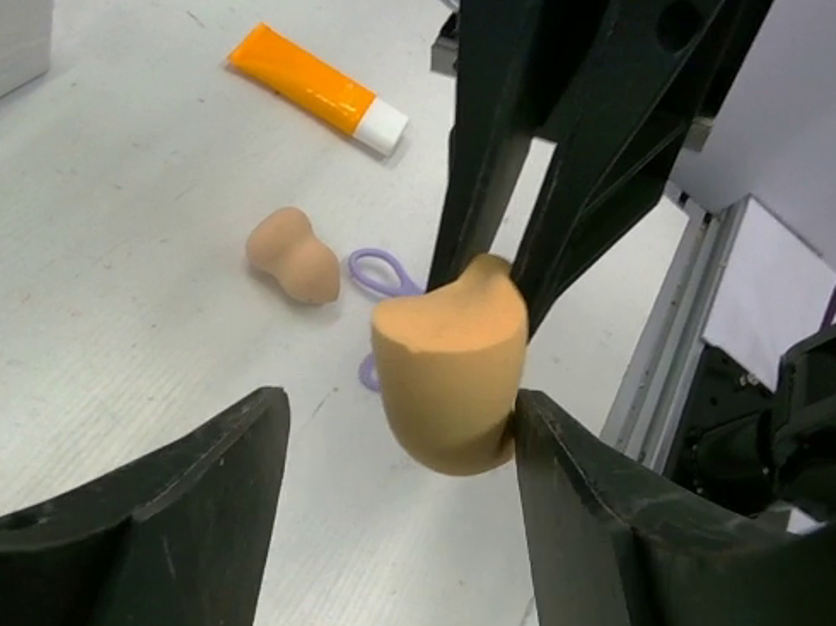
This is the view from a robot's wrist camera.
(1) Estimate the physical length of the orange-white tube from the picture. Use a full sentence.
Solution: The longest visible dimension of the orange-white tube is 4.6 inches.
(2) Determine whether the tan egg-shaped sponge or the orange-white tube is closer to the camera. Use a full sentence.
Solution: Looking at the tan egg-shaped sponge and the orange-white tube, the camera sits closer to the tan egg-shaped sponge.
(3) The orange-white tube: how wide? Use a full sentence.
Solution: Measured across, the orange-white tube comes to 1.4 inches.
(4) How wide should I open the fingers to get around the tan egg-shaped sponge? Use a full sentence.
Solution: The width of the tan egg-shaped sponge is 1.2 inches.
